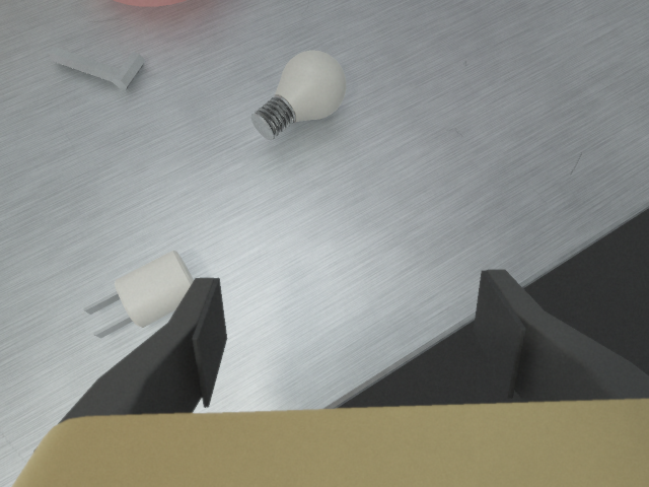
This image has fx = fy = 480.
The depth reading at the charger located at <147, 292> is 20.9 cm.
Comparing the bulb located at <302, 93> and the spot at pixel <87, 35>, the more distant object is the spot at pixel <87, 35>.
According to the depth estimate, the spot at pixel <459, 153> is 26.2 cm from the camera.
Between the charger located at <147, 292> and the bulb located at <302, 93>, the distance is 12.2 cm.
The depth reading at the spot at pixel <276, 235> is 24.2 cm.
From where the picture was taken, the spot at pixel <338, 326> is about 22.4 cm away.
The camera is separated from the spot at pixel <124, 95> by 27.4 cm.
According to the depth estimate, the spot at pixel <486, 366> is 99.7 cm from the camera.
